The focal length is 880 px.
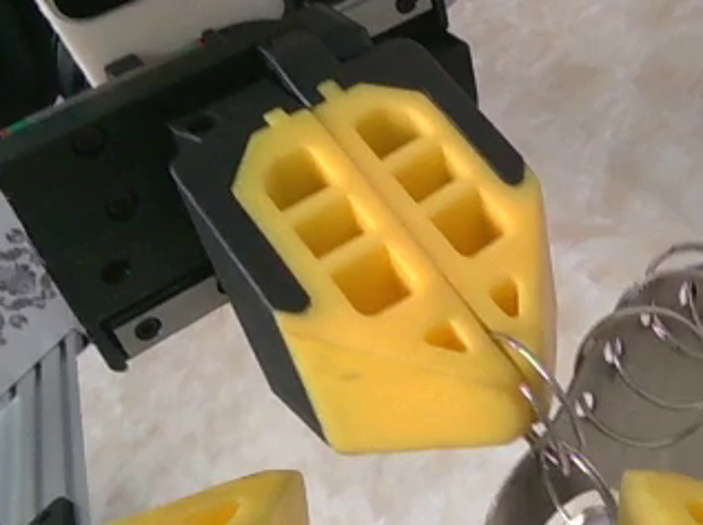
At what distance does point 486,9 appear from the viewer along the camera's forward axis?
70.1 centimetres

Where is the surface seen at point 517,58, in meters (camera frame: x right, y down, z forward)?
(0.122, -0.150, 0.623)

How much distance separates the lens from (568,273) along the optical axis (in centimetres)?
45.6

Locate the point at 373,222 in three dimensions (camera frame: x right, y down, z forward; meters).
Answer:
(0.004, -0.007, 0.143)

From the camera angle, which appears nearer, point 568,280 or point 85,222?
point 85,222

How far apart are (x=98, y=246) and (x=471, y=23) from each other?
0.583m

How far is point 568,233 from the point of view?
47.4 centimetres

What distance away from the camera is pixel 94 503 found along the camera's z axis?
2.051 ft

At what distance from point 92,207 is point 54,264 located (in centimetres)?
1.3

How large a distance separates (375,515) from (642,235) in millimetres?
194

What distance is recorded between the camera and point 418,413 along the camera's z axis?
0.139m

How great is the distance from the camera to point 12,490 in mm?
713

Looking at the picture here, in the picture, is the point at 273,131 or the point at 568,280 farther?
the point at 568,280

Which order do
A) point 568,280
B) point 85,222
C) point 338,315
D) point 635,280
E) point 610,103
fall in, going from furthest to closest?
point 610,103 > point 568,280 > point 635,280 > point 85,222 > point 338,315

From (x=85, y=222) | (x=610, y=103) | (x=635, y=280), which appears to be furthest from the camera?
(x=610, y=103)

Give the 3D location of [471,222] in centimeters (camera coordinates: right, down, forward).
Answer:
(2.0, -0.7, 14.7)

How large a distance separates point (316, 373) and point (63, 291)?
0.206 feet

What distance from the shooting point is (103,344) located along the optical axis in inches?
7.62

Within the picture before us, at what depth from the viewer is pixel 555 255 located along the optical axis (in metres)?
0.471

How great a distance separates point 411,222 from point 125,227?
0.061m

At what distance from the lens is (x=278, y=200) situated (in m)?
0.149

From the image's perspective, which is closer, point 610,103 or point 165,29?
point 165,29
